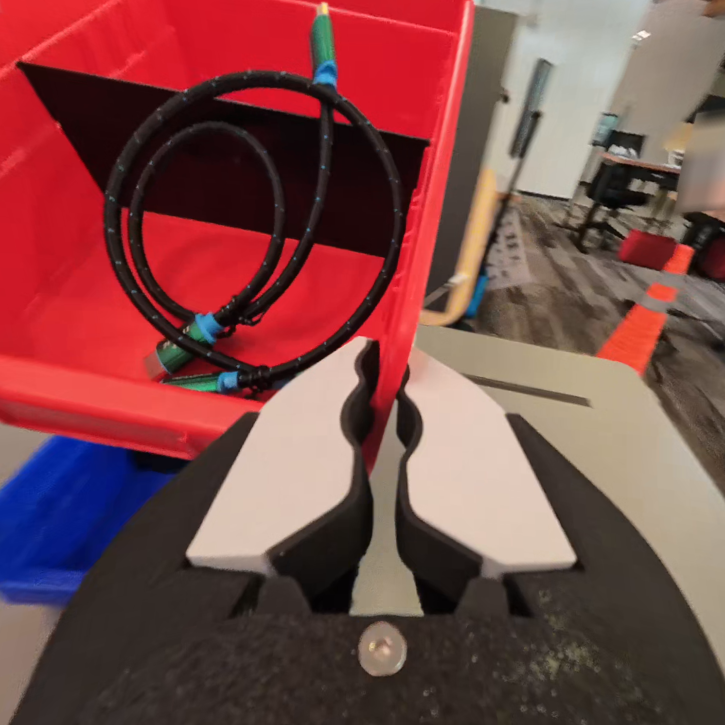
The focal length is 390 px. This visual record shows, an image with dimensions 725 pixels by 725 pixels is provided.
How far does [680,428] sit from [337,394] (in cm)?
219.5

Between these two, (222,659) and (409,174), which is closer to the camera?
(222,659)

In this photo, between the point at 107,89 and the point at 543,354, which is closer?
the point at 107,89

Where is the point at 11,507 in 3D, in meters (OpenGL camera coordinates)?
(-0.248, -0.105, -0.294)

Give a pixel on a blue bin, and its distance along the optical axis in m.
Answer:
[51, 517], 0.326 m

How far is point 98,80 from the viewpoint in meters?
0.20

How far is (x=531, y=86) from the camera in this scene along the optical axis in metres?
1.42

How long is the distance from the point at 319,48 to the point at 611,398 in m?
0.68

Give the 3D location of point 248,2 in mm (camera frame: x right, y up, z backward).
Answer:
(-70, 225, -261)

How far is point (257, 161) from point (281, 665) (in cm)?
22.4

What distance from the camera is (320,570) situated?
6.8cm

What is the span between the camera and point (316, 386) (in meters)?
0.10

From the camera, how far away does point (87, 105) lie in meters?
0.21

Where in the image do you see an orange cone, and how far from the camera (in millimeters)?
[647, 310], 1727 millimeters

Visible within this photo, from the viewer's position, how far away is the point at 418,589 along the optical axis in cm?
34.9

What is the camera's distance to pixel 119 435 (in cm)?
14.7

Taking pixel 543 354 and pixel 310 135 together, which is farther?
pixel 543 354

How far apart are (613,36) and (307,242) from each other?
6907mm

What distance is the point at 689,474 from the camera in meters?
0.51
